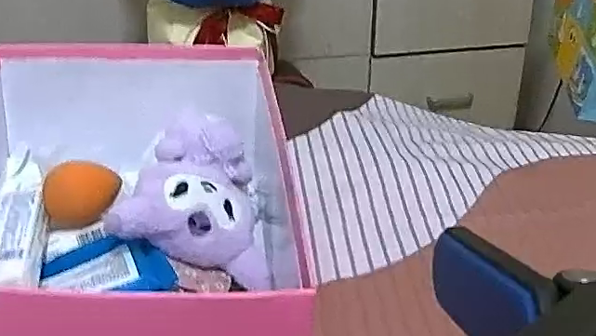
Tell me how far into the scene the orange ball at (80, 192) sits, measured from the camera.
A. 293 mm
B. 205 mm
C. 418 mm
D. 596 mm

C

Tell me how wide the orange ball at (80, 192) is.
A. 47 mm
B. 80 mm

A

